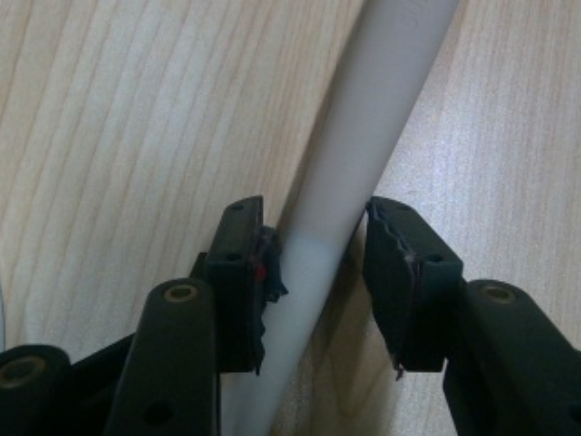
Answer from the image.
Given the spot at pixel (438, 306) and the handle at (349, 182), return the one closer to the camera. The spot at pixel (438, 306)
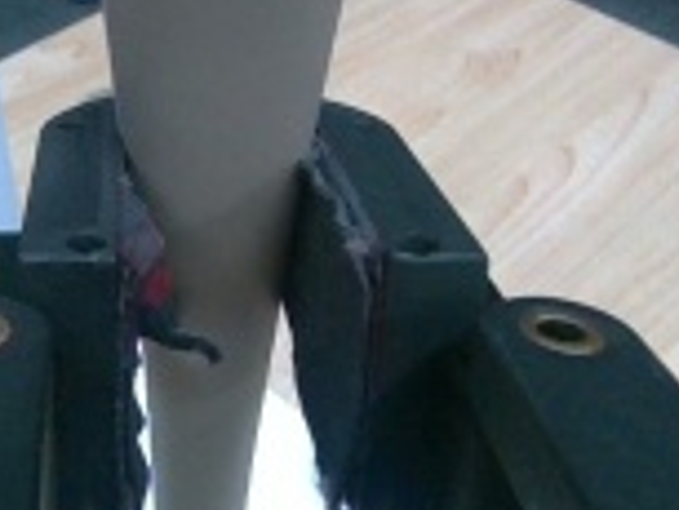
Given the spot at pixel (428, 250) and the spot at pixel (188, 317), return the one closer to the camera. The spot at pixel (428, 250)
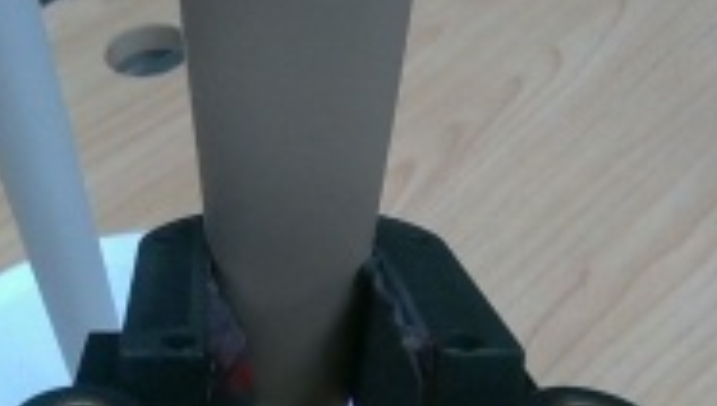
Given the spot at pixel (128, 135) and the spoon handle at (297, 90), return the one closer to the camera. The spoon handle at (297, 90)
